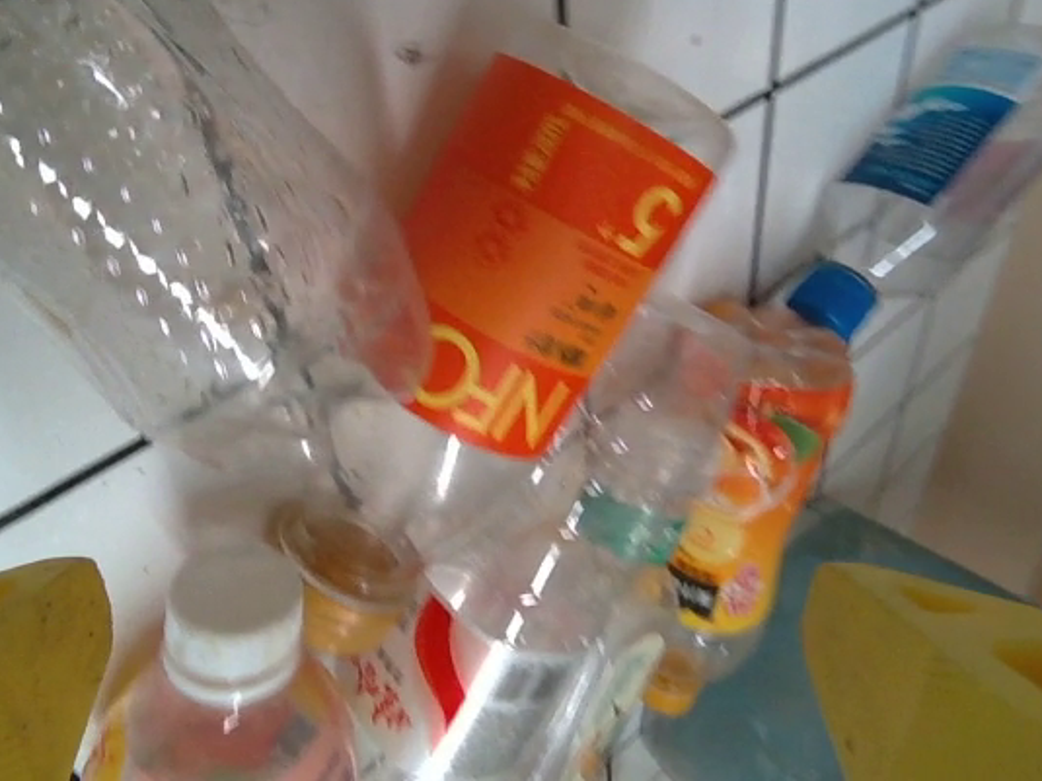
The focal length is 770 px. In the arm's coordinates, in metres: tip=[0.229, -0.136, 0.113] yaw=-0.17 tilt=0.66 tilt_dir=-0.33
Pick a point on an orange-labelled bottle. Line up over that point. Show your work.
Orange-labelled bottle: pixel (556, 265)
Where the gripper would land: (151, 270)
Offset right in the picture ~ 0.063 m
Offset up in the picture ~ 0.005 m
Picture right, in the arm's axes = (cos(yaw), sin(yaw)) = (cos(-0.17), sin(-0.17)) = (0.986, -0.169)
Picture up, in the arm's axes = (-sin(yaw), cos(yaw)) = (0.169, 0.986)
Move = offset right * picture right + offset up * picture up = 0.063 * (0.986, -0.169) + 0.005 * (0.169, 0.986) = (0.063, -0.006) m
New position = tip + move = (0.229, -0.136) + (0.063, -0.006) = (0.292, -0.142) m
Length of the move = sqrt(0.063**2 + (-0.006)**2) = 0.063 m
Lined up already (within 0.02 m)? 0.063 >= 0.02, so no
